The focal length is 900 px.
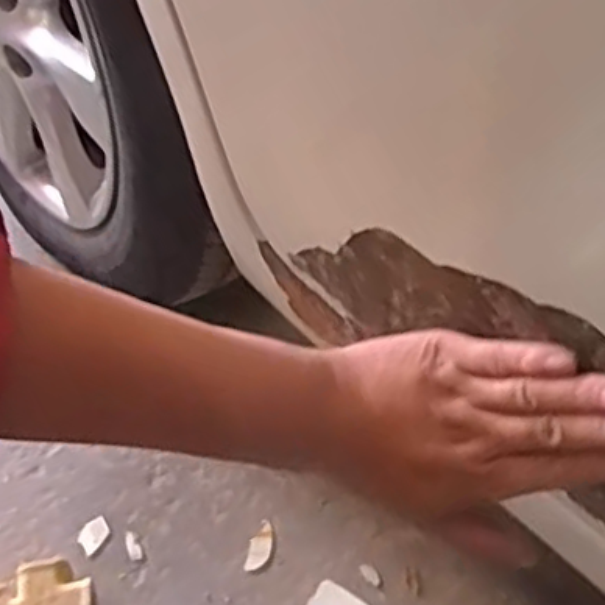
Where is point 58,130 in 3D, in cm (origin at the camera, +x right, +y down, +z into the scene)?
(-22.8, -16.4, 87.0)

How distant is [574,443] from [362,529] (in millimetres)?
439

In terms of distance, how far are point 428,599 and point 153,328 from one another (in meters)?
0.459

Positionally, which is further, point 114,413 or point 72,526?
point 72,526

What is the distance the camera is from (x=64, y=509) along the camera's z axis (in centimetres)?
82.7

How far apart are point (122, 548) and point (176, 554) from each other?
4.5 cm

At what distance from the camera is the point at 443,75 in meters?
1.136

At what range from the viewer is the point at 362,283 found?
19.50 inches

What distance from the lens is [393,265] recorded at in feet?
1.501

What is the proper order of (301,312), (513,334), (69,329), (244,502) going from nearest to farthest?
(69,329) → (513,334) → (301,312) → (244,502)

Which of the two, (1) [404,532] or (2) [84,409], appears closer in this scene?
(2) [84,409]

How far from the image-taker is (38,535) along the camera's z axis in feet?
2.658

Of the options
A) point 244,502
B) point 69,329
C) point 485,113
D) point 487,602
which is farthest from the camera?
point 485,113

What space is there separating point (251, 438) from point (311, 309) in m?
0.185

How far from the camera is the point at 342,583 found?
763mm

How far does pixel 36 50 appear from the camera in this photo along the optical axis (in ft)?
2.549

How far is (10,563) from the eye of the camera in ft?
2.609

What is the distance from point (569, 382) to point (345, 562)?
1.451 ft

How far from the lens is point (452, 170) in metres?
1.189

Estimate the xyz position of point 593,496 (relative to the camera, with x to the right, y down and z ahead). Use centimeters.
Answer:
(14.2, 9.4, 43.4)

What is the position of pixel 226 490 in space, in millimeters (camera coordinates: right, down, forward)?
(-65, 166, 835)

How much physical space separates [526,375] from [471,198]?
815 mm
